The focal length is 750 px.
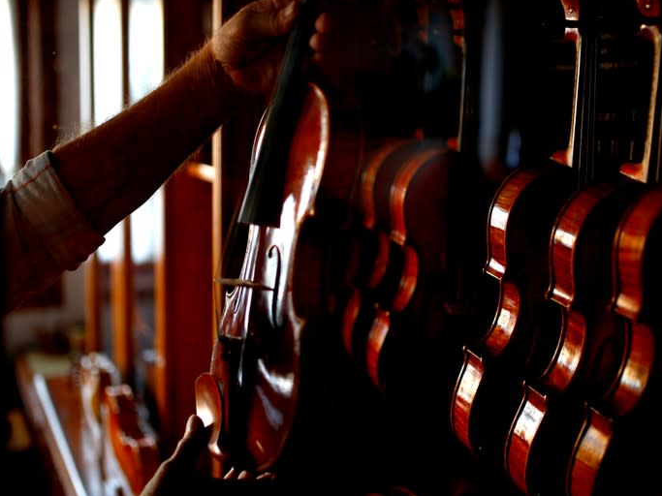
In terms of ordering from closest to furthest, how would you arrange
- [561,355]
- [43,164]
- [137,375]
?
[561,355] → [43,164] → [137,375]

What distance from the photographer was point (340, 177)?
93 centimetres

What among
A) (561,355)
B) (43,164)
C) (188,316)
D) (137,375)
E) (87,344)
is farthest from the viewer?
(87,344)

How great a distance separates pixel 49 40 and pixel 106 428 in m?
1.17

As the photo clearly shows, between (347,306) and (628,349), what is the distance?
42cm

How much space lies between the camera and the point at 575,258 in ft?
2.17

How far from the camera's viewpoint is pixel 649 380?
61 centimetres

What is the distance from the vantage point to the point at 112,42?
1952 mm

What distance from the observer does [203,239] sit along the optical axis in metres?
1.78

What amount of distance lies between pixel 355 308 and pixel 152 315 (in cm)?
128

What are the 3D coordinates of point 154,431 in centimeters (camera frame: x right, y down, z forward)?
(-44, 46, 188)

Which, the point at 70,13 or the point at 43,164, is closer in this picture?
the point at 43,164

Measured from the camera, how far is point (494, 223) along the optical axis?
0.77 m

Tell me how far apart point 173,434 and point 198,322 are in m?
0.26

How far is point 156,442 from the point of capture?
176cm

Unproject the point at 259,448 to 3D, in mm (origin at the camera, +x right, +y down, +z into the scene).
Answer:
(-86, 241, 910)

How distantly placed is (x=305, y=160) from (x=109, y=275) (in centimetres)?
185

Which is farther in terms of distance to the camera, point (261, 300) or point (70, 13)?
point (70, 13)

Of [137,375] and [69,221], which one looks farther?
[137,375]

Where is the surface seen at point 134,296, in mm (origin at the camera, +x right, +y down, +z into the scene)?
(-550, 137, 2115)

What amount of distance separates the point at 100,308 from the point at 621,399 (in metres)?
2.11

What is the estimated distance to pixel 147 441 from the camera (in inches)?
65.6

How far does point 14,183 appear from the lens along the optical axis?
87 cm
